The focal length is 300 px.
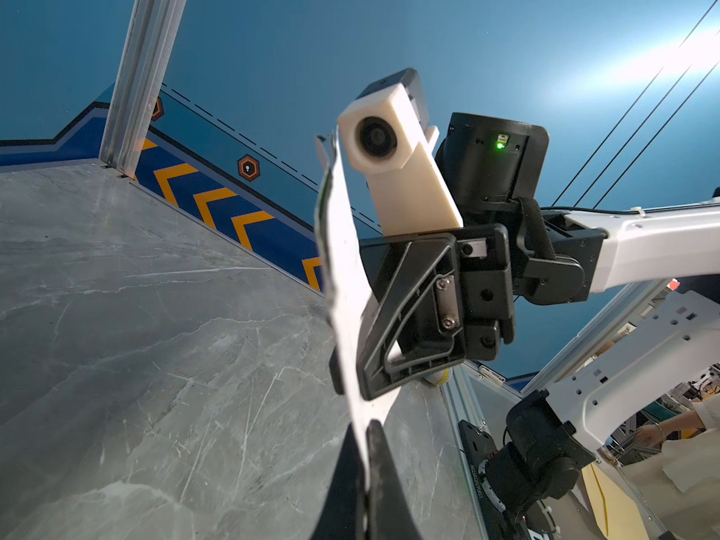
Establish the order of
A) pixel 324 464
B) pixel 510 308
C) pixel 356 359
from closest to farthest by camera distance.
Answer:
pixel 356 359
pixel 510 308
pixel 324 464

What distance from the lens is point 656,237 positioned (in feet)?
0.798

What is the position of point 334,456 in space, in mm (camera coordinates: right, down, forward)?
(-28, 191, 336)

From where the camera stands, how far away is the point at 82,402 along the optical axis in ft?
0.820

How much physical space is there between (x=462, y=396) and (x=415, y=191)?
52.4cm

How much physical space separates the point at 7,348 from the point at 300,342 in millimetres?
282

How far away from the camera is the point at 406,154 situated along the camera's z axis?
14.9 centimetres

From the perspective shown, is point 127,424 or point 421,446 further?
point 421,446

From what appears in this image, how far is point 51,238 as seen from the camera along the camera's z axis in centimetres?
35.6

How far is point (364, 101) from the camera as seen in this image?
145mm

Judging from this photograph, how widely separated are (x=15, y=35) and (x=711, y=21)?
97.4cm

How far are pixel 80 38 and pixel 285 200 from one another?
0.356 m

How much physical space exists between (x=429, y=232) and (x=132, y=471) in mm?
273

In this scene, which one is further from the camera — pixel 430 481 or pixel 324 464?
pixel 430 481

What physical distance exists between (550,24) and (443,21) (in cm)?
17.1

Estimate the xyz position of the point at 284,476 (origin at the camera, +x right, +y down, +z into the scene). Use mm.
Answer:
(-71, 182, 291)

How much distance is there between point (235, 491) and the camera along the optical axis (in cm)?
26.0

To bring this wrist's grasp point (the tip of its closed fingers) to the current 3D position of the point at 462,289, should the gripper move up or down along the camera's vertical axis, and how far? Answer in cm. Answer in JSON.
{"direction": "up", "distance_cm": 3.9}

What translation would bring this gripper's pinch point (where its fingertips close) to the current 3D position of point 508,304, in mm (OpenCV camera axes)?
(83, -30, 74)

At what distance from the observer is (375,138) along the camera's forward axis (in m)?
0.150

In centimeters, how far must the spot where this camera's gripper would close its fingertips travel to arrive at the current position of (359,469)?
2.3

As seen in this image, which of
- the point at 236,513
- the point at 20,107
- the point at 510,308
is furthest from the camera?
the point at 20,107

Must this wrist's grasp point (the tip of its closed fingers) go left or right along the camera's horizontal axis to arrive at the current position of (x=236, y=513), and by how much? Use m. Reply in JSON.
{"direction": "left", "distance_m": 0.101}

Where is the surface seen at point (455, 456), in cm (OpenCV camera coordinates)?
(13.9, 25.3, 44.0)

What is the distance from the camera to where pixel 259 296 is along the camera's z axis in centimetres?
48.3

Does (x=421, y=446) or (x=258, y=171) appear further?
(x=258, y=171)

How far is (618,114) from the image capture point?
1.668ft
